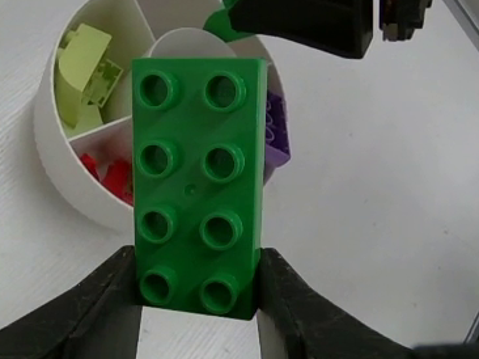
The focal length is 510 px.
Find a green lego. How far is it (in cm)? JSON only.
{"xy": [196, 109], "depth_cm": 12.3}
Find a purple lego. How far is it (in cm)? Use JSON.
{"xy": [279, 155], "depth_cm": 29.5}
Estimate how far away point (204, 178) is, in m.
0.13
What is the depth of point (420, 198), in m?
0.51
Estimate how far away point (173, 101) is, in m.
0.12
